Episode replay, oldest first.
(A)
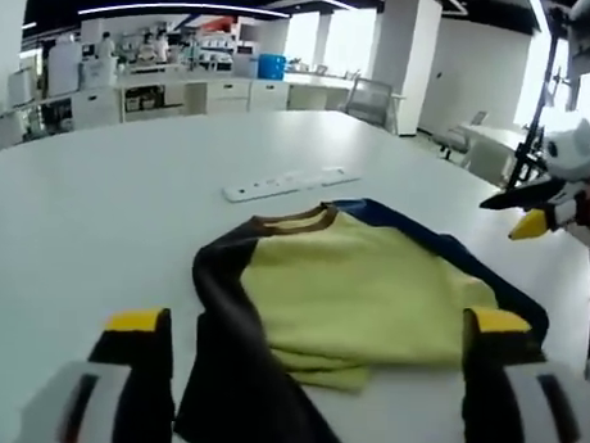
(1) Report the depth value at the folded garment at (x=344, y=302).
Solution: 28.1 cm
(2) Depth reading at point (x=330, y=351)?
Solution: 21.7 cm
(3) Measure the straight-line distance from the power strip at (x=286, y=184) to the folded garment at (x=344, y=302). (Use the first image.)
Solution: 27.7 cm
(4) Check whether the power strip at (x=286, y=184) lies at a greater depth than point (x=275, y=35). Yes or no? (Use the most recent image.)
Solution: No
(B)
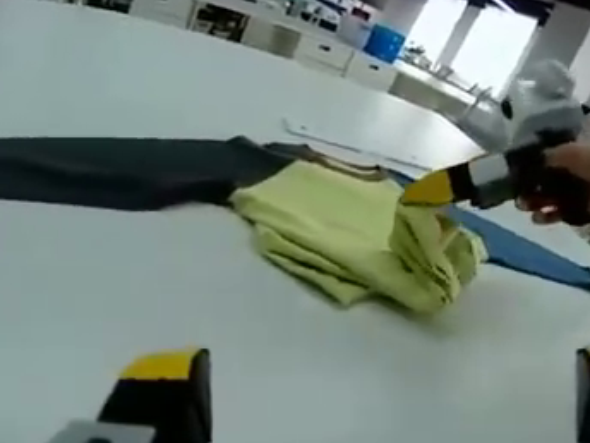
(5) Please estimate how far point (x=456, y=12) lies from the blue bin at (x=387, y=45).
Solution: 359.0 cm
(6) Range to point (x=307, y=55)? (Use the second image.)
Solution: 229.9 cm
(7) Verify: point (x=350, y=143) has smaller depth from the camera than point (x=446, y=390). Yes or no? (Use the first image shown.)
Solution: No
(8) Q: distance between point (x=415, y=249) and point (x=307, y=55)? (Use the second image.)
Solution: 230.8 cm
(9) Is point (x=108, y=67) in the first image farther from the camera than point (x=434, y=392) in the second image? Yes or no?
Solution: Yes
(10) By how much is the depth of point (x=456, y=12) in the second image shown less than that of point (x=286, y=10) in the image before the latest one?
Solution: 76.4 cm
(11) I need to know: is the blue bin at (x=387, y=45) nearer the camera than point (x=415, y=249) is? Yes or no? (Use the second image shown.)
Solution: No
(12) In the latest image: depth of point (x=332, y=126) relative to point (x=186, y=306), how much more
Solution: 40.4 cm
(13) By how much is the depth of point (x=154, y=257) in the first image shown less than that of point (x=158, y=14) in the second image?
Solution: 162.6 cm
